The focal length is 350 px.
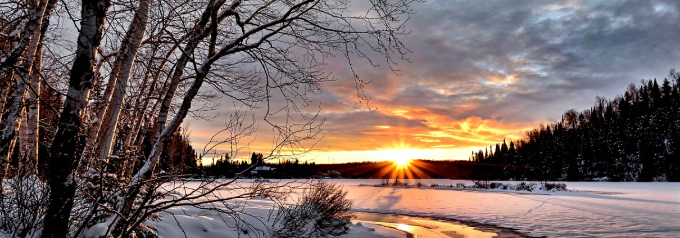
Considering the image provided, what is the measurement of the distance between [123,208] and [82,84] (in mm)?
1898

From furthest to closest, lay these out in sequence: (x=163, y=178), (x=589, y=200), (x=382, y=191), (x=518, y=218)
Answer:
(x=382, y=191)
(x=589, y=200)
(x=518, y=218)
(x=163, y=178)

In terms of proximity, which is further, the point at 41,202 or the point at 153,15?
the point at 41,202

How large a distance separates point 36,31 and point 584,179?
86873 mm

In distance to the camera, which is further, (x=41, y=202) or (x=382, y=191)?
(x=382, y=191)

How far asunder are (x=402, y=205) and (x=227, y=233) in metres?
14.9

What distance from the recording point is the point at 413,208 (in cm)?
1928

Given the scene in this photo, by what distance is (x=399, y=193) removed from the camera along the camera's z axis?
104ft

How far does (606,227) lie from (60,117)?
14.7 meters

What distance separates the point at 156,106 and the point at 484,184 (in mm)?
38047

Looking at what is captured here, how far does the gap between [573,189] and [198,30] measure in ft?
123

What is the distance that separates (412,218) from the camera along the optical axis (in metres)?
15.8

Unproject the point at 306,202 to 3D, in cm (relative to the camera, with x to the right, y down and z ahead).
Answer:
(-100, 245, 1037)

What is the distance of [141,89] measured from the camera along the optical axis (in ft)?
25.6

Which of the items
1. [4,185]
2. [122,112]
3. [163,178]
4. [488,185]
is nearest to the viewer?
[163,178]

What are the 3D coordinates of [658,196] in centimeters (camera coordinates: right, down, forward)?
(2228, 538, 2456)

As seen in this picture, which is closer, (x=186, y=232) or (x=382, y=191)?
(x=186, y=232)

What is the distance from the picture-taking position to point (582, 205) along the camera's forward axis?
18922 millimetres

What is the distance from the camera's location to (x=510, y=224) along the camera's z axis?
13.1m

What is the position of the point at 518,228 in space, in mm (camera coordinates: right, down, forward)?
(6204, 3798, 12188)

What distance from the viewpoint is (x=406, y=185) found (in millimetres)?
45219

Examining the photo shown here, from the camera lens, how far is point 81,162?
4953 mm

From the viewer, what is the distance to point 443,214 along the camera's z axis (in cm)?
1656
